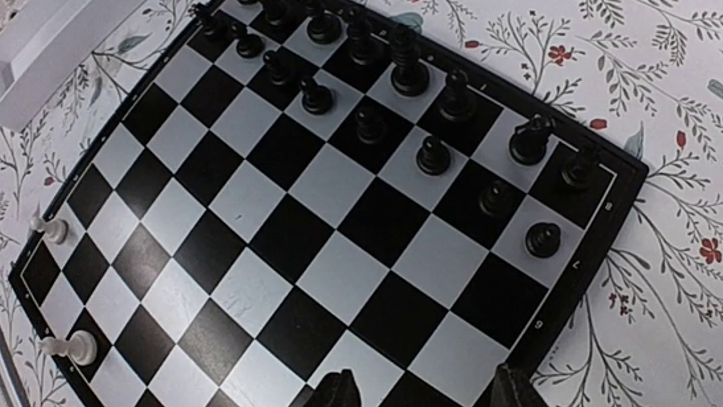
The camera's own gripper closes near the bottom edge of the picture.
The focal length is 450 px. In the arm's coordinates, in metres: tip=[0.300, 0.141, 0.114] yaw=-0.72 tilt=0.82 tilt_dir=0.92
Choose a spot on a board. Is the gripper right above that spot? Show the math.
Board: pixel (250, 254)
Where the gripper would land: (438, 362)
Error right in the picture ≈ -0.088 m
Error up in the picture ≈ 0.048 m
Picture right, in the arm's axes = (cos(yaw), sin(yaw)) = (cos(-0.72), sin(-0.72)) = (0.752, -0.659)
Picture up, in the arm's axes = (-sin(yaw), cos(yaw)) = (0.659, 0.752)
Move = error right × picture right + error up × picture up = -0.088 × (0.752, -0.659) + 0.048 × (0.659, 0.752) = (-0.035, 0.094) m
Goal = tip + move = (0.300, 0.141) + (-0.035, 0.094) = (0.265, 0.235) m
Length of the move = √((-0.035)² + 0.094²) = 0.100 m
Lined up (within 0.02 m)? 0.100 ≥ 0.02, so no
